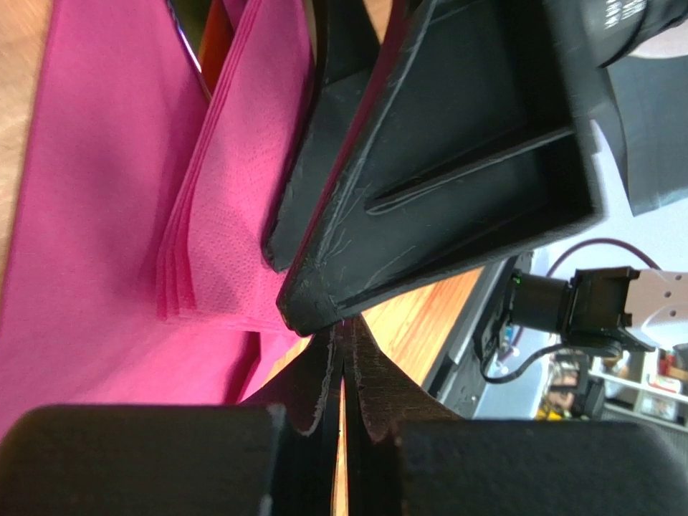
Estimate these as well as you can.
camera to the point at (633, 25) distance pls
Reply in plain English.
Relative to the camera, the point at (633, 25) sits at a depth of 13.8 cm.
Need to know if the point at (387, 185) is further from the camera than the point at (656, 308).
nope
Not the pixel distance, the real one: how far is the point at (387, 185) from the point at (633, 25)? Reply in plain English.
The 3D distance between the point at (387, 185) and the point at (633, 25) comes to 9.6 cm.
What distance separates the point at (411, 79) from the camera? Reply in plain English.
Along the camera's viewing axis, the point at (411, 79) is 10.4 cm out.
